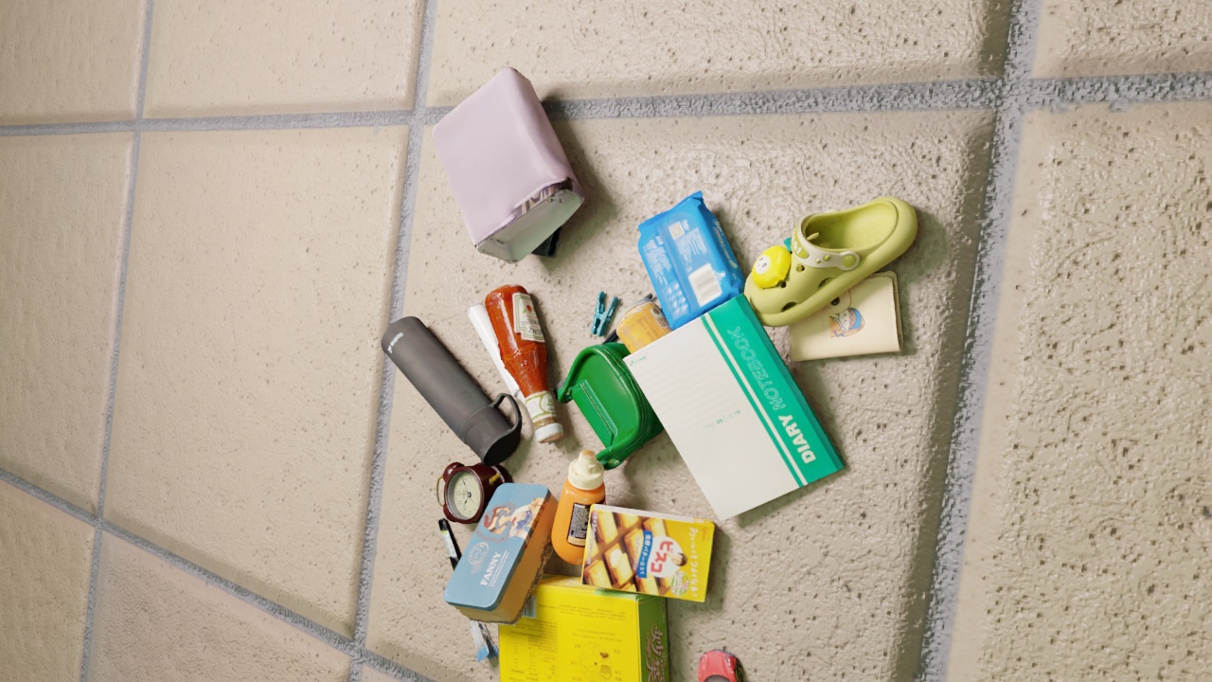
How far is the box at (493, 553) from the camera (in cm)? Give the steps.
Edges: (541, 484), (473, 620)
Actual size across the line of sight ≈ 18.3 cm
Apparent size = √((541 - 473)² + (620 - 484)²) = 152 px
Focal length ≈ 870 px
Distance from the camera = focal length × actual size / apparent size = 870 × 18.3 / 152 = 104.7 cm
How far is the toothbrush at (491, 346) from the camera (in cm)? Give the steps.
Edges: (480, 303), (556, 441)
Actual size across the line of sight ≈ 20.5 cm
Apparent size = √((556 - 480)² + (441 - 303)²) = 158 px
Distance from the camera = focal length × actual size / apparent size = 870 × 20.5 / 158 = 112.9 cm
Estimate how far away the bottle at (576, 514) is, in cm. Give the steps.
Edges: (594, 452), (562, 559)
Actual size across the line of sight ≈ 13.0 cm
Apparent size = √((594 - 562)² + (559 - 452)²) = 112 px
Distance from the camera = focal length × actual size / apparent size = 870 × 13.0 / 112 = 101.0 cm
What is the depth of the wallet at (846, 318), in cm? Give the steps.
Edges: (788, 328), (900, 318)
Actual size across the line of sight ≈ 11.5 cm
Apparent size = √((900 - 788)² + (328 - 318)²) = 112 px
Distance from the camera = focal length × actual size / apparent size = 870 × 11.5 / 112 = 89.3 cm
